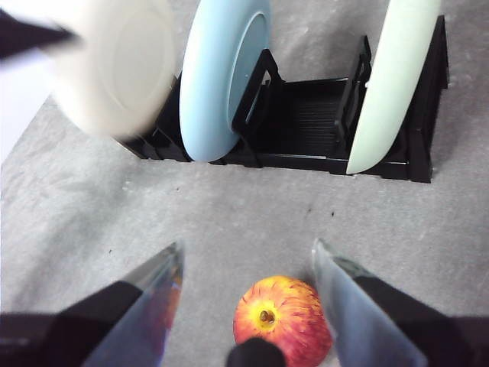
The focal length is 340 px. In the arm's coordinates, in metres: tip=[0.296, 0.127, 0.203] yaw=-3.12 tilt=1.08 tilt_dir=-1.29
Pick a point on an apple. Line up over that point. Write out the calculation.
Apple: at (280, 315)
Spot straight below the gripper: (353, 349)
Offset right in the image ~ -0.036 m
Offset up in the image ~ 0.014 m
Image right, in the arm's axes = (cos(yaw), sin(yaw)) = (cos(-3.12), sin(-3.12)) = (-1.000, -0.022)
Image up, in the arm's axes = (-sin(yaw), cos(yaw)) = (0.022, -1.000)
Move = offset right * image right + offset up * image up = -0.036 * (-1.000, -0.022) + 0.014 * (0.022, -1.000) = (0.036, -0.013) m
Goal = tip + move = (0.296, 0.127) + (0.036, -0.013) = (0.332, 0.114) m
Length of the move = sqrt(0.036**2 + (-0.013)**2) = 0.038 m
Lined up before moving (within 0.02 m)? 0.038 >= 0.02, so no
